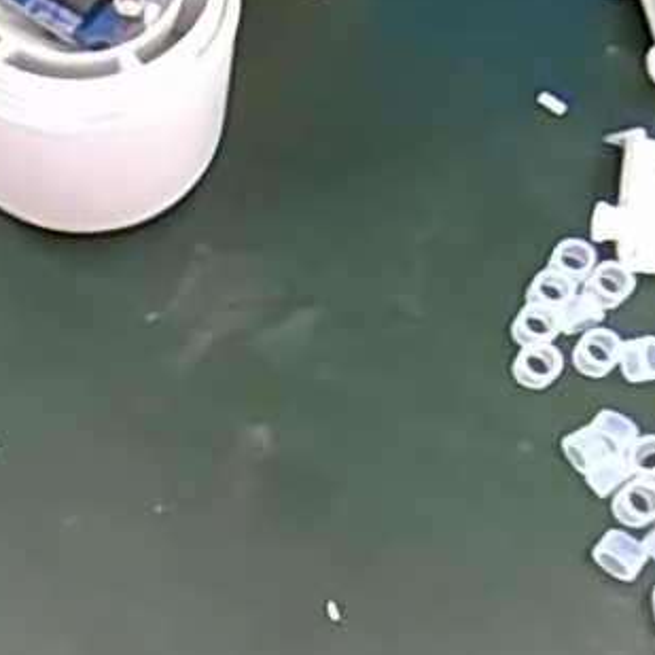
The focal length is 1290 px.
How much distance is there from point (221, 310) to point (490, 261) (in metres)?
0.057

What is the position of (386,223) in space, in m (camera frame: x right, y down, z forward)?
(0.012, -0.022, 0.278)

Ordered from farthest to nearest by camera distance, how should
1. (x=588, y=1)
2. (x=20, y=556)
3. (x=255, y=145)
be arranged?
1. (x=588, y=1)
2. (x=255, y=145)
3. (x=20, y=556)

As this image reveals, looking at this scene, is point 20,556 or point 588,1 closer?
point 20,556

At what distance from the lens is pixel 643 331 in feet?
0.885

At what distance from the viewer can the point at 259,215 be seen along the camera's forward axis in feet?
0.902

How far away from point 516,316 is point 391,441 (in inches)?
1.48

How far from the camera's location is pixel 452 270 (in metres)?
0.276

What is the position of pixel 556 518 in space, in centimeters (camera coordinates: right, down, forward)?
(4.4, 3.7, 25.6)

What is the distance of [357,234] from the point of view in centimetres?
27.7

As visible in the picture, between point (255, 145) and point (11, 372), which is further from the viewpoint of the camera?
point (255, 145)

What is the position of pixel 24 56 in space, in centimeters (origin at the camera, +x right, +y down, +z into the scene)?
(-5.3, -4.8, 22.6)

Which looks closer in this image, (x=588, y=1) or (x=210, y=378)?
(x=210, y=378)

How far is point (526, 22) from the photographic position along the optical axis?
0.306 meters

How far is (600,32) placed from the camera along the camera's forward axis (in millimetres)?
305

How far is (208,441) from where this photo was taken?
253mm

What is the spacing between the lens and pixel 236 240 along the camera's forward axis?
273mm

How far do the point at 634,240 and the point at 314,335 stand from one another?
0.226 feet

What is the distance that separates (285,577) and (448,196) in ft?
0.298

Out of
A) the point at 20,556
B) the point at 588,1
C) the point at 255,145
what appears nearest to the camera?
the point at 20,556

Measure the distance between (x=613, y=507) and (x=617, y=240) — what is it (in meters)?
0.057

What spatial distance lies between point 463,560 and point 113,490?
6.9cm

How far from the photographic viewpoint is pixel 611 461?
0.258 m
